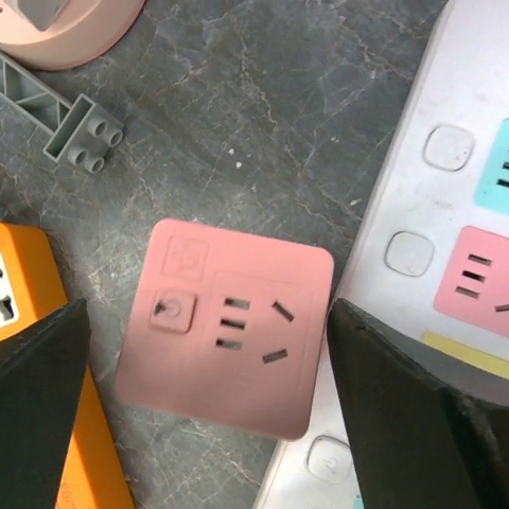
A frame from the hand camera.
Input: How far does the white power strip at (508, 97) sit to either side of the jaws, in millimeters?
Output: 109 millimeters right
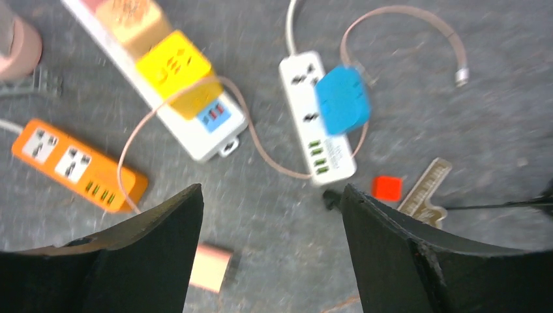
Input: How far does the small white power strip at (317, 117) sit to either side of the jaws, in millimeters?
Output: 51 millimeters right
